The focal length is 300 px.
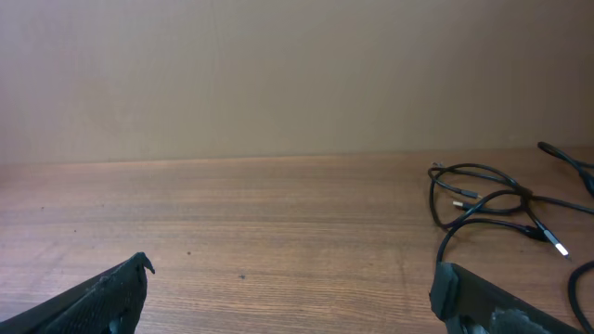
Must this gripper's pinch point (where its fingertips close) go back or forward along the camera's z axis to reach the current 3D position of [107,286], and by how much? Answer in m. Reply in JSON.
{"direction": "back", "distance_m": 0.020}

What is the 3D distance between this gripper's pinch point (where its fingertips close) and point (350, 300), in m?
0.237

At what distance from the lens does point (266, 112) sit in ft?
2.000

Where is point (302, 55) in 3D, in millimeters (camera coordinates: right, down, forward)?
(15, -204, 553)

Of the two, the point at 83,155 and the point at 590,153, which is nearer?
the point at 590,153

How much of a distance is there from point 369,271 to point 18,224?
0.559 m

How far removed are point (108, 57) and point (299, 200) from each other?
0.484 metres

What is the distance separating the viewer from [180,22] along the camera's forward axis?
55.3 cm

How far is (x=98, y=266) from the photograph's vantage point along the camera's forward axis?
379mm

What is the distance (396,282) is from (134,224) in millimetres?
382

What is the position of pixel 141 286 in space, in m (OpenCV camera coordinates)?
(-0.047, 0.037, 0.092)

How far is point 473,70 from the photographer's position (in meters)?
0.528

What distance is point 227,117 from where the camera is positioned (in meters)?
0.624

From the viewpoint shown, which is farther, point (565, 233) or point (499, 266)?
point (565, 233)

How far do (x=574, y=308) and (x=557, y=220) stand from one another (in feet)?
0.490

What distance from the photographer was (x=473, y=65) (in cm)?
52.4

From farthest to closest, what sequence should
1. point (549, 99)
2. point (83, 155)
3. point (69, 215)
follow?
point (83, 155) → point (549, 99) → point (69, 215)

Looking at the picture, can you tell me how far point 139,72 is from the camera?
1.981ft

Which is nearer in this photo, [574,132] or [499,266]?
[499,266]

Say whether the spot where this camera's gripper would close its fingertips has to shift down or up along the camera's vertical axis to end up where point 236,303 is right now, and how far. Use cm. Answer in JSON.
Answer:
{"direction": "down", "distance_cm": 10.7}

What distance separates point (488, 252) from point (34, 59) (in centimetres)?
86.9

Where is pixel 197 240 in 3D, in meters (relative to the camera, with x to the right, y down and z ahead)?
(-0.132, 0.101, 0.409)

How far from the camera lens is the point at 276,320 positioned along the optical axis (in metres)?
0.288

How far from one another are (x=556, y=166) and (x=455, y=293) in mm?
571

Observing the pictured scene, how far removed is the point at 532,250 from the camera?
0.337 metres

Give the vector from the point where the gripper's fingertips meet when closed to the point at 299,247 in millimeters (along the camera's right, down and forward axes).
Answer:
(7, 67, 284)

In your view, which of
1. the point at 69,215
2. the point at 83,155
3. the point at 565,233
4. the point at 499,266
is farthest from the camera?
the point at 83,155
